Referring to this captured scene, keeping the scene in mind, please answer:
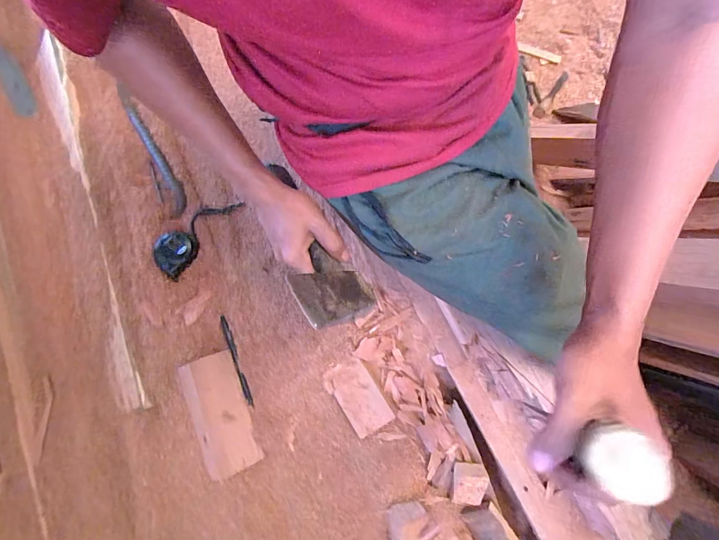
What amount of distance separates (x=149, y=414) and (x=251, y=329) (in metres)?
0.19

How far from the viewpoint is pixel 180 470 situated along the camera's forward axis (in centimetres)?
54.7

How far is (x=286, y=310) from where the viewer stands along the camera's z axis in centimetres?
60.4

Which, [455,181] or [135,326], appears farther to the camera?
[135,326]

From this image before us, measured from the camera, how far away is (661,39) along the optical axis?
0.25 meters

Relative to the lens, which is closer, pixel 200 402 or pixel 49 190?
pixel 200 402

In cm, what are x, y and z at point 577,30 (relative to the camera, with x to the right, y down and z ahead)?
(89.5, -98.3, 152.8)

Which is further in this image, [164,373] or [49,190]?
[49,190]

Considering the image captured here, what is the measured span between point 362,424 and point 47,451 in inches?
21.04

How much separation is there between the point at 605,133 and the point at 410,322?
0.37 m

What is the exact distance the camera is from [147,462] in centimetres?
55.1

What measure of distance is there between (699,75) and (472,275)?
0.25 m

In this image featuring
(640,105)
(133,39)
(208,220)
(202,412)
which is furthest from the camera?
(208,220)

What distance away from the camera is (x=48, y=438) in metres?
0.63

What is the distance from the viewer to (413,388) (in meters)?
0.57

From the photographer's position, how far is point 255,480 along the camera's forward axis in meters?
0.56

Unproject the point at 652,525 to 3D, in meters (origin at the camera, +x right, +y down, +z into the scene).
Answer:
(0.370, 0.322, 0.469)

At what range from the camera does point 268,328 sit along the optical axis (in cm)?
59.6

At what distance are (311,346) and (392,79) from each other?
0.41 metres

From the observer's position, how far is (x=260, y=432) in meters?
0.57

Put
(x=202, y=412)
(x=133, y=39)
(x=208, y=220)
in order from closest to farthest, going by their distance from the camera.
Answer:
(x=133, y=39) < (x=202, y=412) < (x=208, y=220)

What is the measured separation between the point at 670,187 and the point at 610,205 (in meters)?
0.04

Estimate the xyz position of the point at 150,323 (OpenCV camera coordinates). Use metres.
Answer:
(-0.325, 0.083, 0.579)
